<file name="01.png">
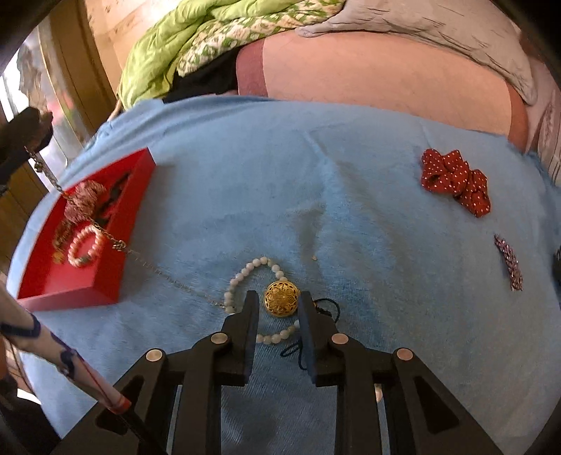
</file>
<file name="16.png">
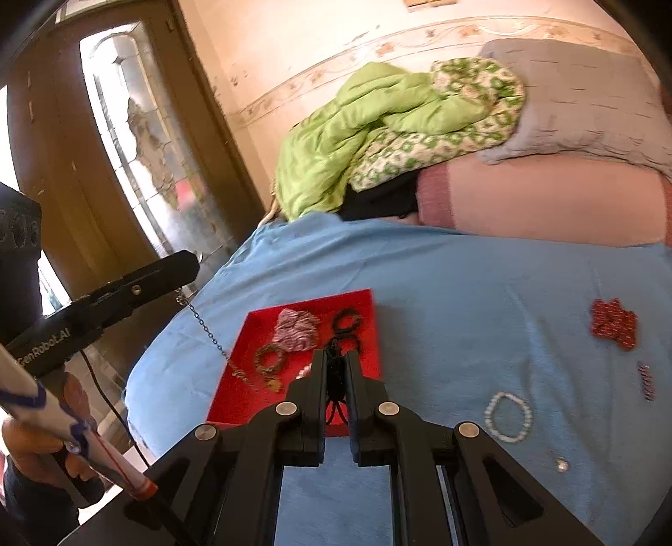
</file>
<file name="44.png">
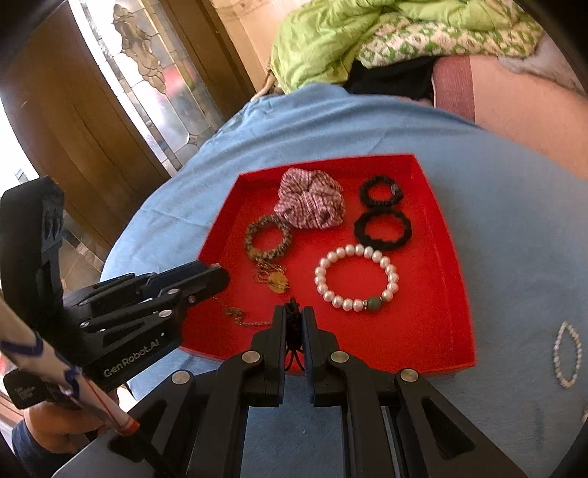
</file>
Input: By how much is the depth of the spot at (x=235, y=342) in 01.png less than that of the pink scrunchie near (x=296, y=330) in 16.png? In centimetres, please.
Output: 31.8 cm
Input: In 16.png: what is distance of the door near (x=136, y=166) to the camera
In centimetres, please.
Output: 77.2 cm
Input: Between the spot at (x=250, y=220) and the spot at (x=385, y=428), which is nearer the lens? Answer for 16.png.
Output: the spot at (x=385, y=428)
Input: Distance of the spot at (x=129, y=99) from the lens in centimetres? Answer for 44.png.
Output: 54.9 cm
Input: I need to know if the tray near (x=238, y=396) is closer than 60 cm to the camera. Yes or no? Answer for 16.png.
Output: yes
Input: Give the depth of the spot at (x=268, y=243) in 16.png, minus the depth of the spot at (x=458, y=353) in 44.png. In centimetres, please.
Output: 68.6 cm
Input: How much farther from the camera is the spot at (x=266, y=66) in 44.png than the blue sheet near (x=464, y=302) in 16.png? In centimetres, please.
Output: 46.1 cm
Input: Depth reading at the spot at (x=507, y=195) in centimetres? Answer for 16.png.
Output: 48.3 cm
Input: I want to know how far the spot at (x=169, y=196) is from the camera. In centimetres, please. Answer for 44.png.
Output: 41.0 cm
